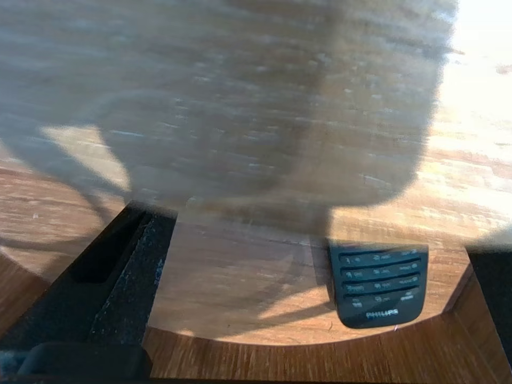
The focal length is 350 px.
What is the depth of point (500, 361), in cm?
16.8
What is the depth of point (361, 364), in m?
0.20
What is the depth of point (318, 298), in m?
0.20
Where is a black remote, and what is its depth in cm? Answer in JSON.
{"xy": [379, 271], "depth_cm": 16.9}
